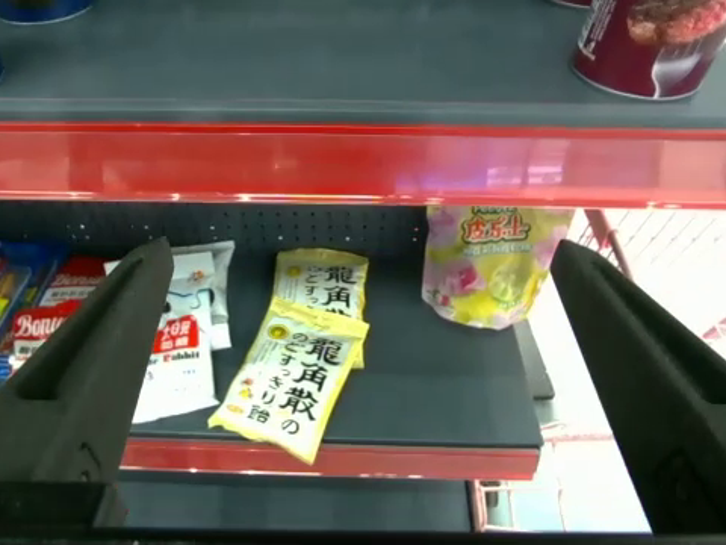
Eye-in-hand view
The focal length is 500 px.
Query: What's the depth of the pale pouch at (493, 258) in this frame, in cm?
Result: 63 cm
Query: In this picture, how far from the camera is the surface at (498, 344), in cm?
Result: 68 cm
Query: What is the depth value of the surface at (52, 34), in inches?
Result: 12 in
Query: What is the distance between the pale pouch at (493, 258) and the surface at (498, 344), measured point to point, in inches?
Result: 5 in
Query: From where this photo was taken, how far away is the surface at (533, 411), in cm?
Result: 61 cm
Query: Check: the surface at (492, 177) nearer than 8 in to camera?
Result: no
